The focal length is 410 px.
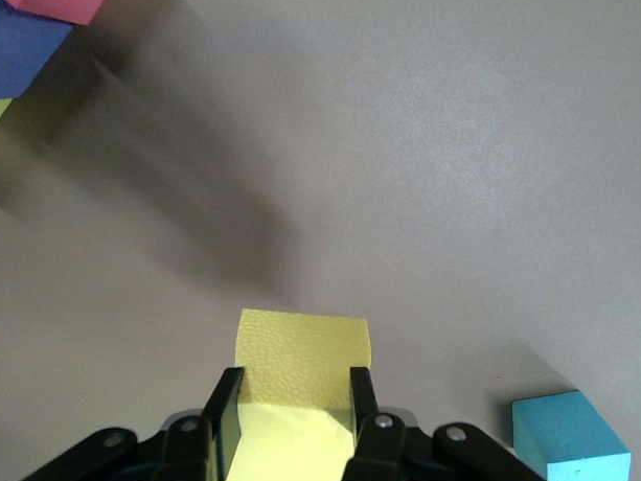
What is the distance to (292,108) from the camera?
0.255 meters

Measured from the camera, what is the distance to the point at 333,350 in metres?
0.168

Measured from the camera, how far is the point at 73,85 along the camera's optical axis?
25.1cm

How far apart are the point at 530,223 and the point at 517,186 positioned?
3.0 centimetres

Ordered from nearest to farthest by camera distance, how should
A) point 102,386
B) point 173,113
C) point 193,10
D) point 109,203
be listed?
point 193,10 < point 173,113 < point 109,203 < point 102,386

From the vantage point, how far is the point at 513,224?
282mm

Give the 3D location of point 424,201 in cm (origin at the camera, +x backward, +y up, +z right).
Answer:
(-27.7, 2.7, 7.1)

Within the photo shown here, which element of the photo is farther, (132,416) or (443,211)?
(132,416)

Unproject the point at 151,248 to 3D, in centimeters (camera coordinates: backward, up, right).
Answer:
(-29.2, -0.6, -12.2)

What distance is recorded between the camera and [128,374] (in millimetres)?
335

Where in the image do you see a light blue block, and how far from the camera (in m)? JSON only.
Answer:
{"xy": [569, 439], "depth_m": 0.302}

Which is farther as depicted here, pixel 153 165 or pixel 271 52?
pixel 153 165

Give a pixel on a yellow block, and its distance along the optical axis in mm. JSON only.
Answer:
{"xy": [302, 368], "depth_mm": 159}

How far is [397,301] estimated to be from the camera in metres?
0.307

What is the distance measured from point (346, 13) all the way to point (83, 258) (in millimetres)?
247

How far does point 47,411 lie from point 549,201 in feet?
1.445

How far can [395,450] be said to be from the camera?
0.102 m

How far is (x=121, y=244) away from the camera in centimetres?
29.1

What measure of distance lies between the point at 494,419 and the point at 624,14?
1.030 feet
